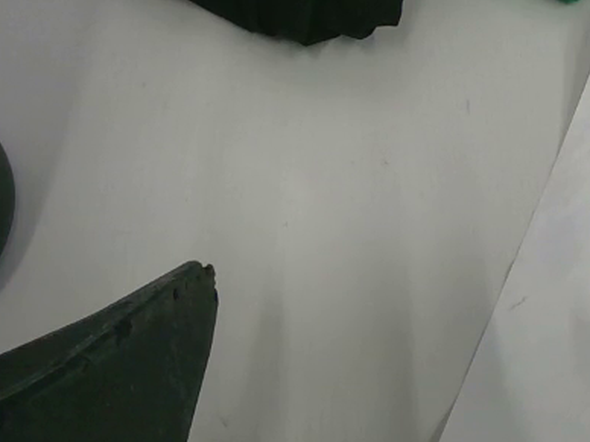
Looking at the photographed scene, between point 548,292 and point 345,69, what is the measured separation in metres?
0.107

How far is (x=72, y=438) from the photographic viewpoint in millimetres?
93

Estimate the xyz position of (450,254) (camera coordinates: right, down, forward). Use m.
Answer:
(0.049, 0.011, 0.203)

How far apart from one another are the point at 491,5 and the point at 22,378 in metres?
0.214

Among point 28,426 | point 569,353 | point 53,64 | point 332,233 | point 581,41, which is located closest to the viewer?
point 28,426

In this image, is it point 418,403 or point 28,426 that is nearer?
point 28,426

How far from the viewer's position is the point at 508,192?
20.9 cm

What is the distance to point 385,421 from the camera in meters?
0.185

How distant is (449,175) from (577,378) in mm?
76

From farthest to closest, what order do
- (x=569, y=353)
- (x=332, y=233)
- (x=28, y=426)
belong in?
(x=332, y=233) → (x=569, y=353) → (x=28, y=426)

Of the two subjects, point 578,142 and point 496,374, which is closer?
point 496,374

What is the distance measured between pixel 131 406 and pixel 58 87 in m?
0.166

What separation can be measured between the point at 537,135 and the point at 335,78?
0.246ft

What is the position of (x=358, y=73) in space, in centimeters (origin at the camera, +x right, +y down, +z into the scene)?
(2.3, -5.3, 23.6)

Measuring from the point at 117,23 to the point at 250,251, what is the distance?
0.108 metres

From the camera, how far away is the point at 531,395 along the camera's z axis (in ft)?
0.595

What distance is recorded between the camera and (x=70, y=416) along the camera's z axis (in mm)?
93

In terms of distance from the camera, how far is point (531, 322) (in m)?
0.190

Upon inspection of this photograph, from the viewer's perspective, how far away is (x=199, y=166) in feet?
0.743

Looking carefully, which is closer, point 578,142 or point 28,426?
point 28,426

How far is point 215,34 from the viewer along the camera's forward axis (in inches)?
9.84

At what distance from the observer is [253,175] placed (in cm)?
22.3

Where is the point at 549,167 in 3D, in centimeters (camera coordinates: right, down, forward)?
(8.6, -1.8, 21.0)
